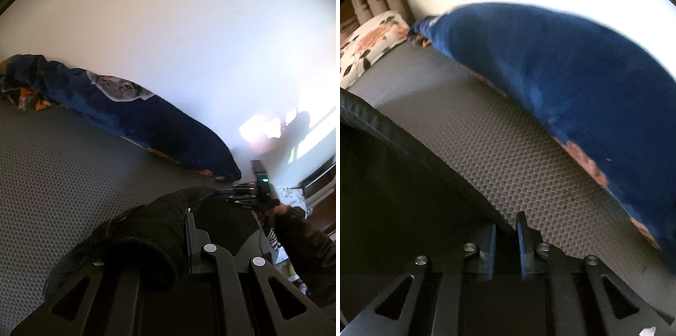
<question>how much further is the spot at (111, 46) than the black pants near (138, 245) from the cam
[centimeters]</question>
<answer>17.2 centimeters</answer>
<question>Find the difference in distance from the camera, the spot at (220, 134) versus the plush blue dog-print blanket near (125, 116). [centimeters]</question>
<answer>15.7 centimeters</answer>
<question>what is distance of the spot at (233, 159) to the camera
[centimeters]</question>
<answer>53.1 centimeters</answer>
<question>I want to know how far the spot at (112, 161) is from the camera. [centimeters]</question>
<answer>25.9 centimeters</answer>
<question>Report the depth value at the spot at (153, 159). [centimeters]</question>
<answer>34.2 centimeters</answer>
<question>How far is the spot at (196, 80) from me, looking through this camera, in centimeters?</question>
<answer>32.3 centimeters</answer>
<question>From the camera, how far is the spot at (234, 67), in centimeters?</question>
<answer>29.7 centimeters</answer>
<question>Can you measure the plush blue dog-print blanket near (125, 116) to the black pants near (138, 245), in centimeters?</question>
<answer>28.5 centimeters</answer>
